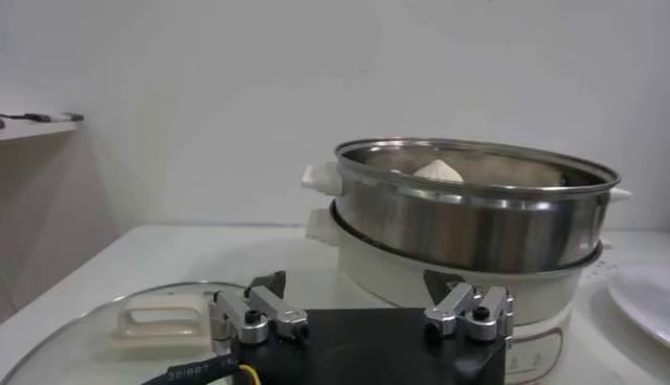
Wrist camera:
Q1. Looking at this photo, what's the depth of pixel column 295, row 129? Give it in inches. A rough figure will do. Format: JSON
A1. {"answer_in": 27}

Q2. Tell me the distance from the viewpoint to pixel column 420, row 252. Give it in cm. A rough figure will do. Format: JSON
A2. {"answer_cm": 29}

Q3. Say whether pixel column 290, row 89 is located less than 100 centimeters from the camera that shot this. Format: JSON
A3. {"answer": true}

